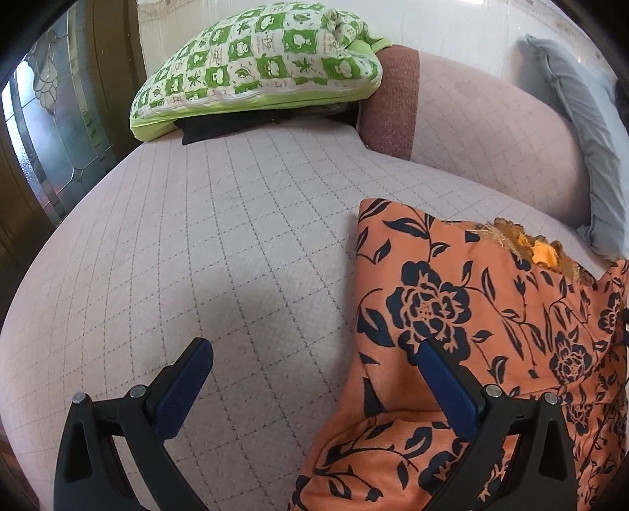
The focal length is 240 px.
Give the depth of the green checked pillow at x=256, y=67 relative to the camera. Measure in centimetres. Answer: The green checked pillow at x=256, y=67 sits about 24.8 cm away.
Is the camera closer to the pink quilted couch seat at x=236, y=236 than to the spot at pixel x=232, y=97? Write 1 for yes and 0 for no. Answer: 1
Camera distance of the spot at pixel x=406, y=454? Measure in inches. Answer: About 3.6 in.
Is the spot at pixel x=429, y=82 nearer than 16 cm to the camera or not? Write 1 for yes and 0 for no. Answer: 0
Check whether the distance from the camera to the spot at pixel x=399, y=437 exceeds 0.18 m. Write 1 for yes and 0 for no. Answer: 0
